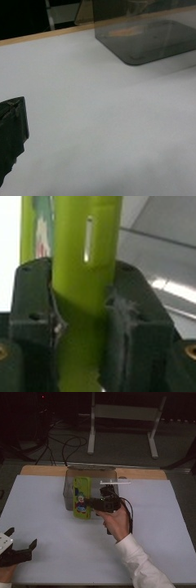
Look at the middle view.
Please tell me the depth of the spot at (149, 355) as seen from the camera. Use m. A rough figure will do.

0.08 metres

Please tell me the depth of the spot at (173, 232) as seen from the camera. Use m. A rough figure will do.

0.30 metres

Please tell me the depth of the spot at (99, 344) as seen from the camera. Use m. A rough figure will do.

0.09 metres

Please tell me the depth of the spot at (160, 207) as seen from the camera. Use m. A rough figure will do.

0.32 metres

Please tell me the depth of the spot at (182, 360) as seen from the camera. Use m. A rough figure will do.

0.07 metres

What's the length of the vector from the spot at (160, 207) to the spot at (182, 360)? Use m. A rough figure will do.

0.26 metres

